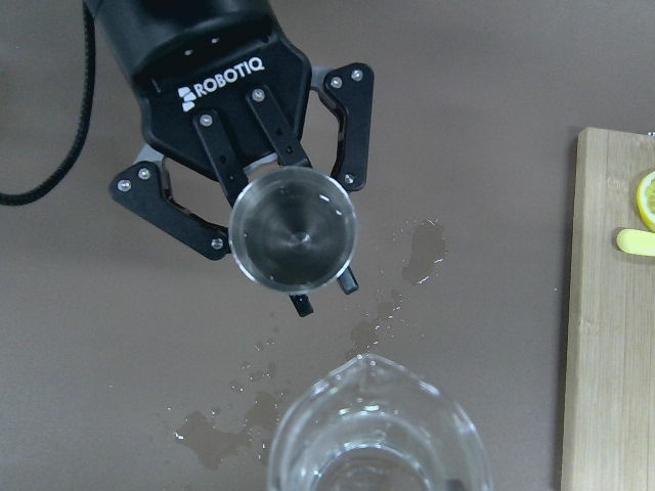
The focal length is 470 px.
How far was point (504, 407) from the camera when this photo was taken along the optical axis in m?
0.412

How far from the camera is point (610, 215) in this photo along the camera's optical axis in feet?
1.395

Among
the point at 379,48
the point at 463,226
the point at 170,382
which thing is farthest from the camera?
the point at 379,48

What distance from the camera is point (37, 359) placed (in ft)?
1.345

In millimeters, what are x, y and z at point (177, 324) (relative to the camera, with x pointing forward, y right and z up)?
(418, -134, -71)

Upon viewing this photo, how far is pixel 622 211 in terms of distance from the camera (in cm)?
42.6

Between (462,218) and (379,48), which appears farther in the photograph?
(379,48)

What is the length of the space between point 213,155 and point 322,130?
10.10 inches

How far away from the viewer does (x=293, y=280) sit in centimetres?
17.6

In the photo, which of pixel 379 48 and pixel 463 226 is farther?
pixel 379 48

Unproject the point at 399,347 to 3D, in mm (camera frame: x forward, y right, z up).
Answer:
(419, 63, -92)

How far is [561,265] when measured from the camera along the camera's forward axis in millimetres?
435

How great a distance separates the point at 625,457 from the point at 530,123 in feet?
1.006

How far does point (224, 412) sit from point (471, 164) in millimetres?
318

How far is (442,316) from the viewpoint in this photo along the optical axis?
425 mm

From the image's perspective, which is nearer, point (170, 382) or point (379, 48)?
point (170, 382)

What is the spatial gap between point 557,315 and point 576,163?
14.7 cm

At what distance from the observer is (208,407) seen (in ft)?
1.334

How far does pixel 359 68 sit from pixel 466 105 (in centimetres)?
27.4

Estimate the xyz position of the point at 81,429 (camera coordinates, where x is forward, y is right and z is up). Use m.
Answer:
(0.401, -0.210, -0.157)

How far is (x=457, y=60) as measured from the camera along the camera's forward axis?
0.469 metres

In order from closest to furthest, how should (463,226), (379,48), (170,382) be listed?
(170,382) < (463,226) < (379,48)

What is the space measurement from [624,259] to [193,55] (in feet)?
1.305
